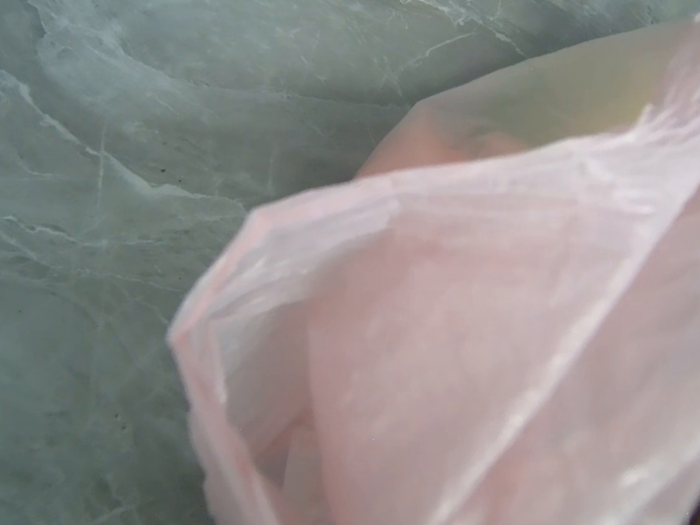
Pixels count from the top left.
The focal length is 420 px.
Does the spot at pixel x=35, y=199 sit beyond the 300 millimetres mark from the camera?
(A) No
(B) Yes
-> (A) No
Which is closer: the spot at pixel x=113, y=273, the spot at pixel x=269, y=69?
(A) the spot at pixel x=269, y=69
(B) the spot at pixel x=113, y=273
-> (B) the spot at pixel x=113, y=273
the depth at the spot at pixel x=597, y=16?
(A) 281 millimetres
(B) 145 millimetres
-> (A) 281 millimetres
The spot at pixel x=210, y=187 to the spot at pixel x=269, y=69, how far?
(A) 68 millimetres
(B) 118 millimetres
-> (A) 68 millimetres
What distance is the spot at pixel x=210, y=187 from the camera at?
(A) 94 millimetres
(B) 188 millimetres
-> (B) 188 millimetres
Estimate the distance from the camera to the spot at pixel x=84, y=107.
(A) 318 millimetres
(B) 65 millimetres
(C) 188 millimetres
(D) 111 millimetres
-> (C) 188 millimetres
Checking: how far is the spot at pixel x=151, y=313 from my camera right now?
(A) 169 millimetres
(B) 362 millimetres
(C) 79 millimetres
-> (A) 169 millimetres
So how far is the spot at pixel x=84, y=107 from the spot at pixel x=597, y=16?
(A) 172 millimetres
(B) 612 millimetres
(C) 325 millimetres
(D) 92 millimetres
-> (C) 325 millimetres
